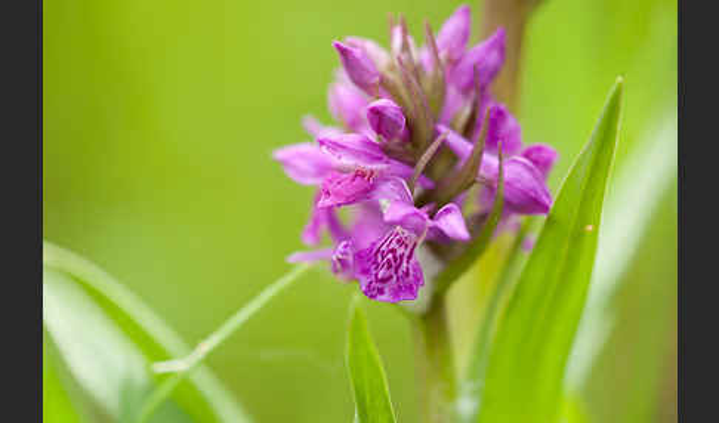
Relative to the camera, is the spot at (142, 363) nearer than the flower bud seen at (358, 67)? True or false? false
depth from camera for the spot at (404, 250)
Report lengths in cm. 16.5 centimetres
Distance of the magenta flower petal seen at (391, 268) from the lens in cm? 16.3 centimetres
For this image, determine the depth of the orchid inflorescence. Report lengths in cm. 17.1 centimetres
